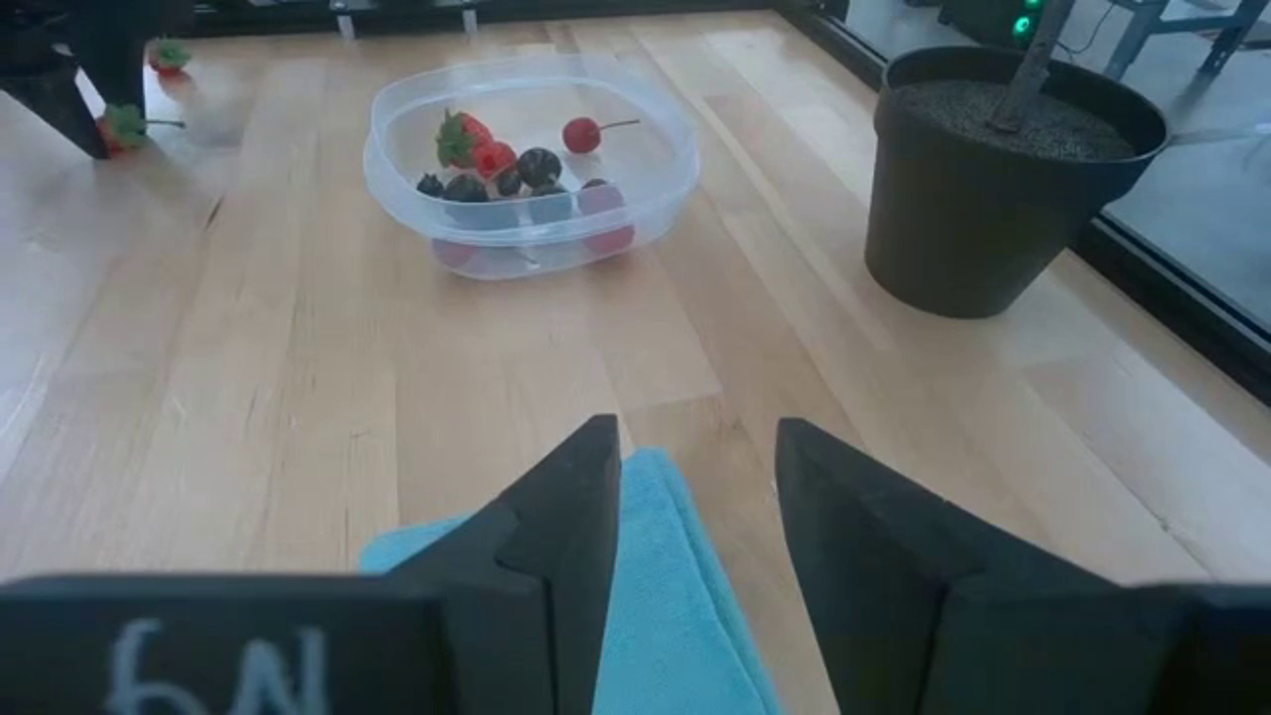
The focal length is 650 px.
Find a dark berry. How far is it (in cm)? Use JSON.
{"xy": [537, 165], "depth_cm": 37.1}
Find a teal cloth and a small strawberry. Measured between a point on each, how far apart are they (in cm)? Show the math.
Teal cloth: pixel (682, 666), depth ≈ 17.9 cm
Small strawberry: pixel (465, 136), depth ≈ 37.6 cm
Gap in the image plane ≈ 24.3 cm
Depth gap = 37.6 − 17.9 = 19.7 cm
Total distance = √(gap in the image plane² + depth gap²) = √(24.3² + 19.7²) = 31.3 cm
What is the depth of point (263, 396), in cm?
27.0
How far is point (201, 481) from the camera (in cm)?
23.9
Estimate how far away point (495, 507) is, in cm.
7.3
